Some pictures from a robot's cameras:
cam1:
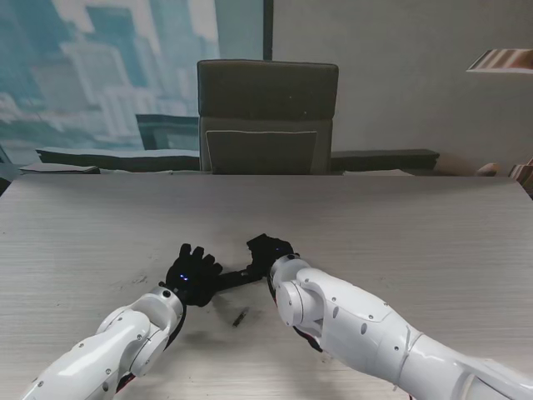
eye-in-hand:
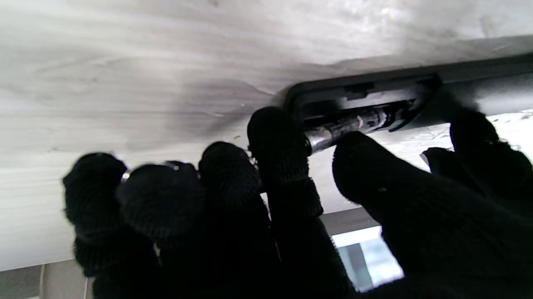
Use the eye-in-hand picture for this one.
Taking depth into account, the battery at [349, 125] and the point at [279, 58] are 0.039 metres apart.
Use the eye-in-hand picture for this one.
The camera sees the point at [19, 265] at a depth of 0.282 metres.
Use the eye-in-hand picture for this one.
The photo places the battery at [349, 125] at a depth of 0.089 metres.
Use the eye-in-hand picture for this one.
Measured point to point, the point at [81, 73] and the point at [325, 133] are 0.077 metres apart.
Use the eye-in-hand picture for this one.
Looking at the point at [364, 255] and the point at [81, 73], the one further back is the point at [364, 255].
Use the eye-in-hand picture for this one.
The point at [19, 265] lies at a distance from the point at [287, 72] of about 0.417 metres.
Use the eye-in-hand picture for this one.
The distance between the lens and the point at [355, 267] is 0.504 metres.
